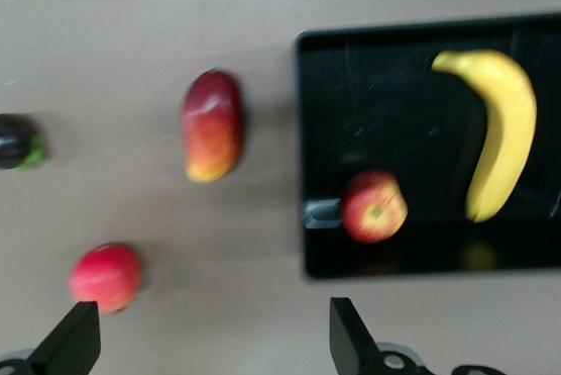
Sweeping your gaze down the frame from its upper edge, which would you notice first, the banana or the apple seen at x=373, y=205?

the banana

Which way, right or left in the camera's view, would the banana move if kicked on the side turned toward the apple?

right

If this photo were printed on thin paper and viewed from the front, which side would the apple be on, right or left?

right

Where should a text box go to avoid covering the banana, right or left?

left

